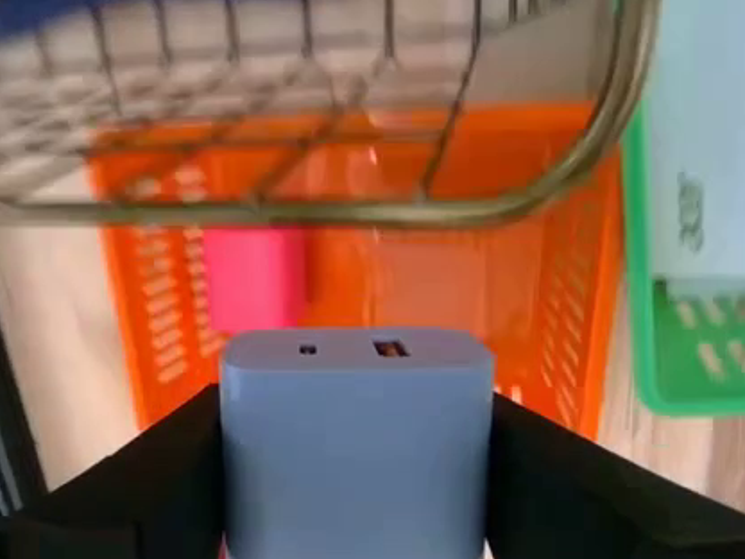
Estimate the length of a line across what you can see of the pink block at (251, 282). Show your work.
Actual size ≈ 3.8 cm
Edge pixels: (205, 282), (307, 282)
Size in the image = 307 - 205 = 102 px
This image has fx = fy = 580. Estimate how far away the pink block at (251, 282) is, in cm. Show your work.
Distance = focal length * actual size / size in the image = 580 * 3.8 / 102 = 21.6 cm
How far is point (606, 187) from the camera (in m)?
0.15
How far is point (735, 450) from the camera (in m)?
0.21
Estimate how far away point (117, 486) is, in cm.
6.8
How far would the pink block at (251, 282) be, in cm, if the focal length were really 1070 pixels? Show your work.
Distance = focal length * actual size / size in the image = 1070 * 3.8 / 102 = 39.9 cm
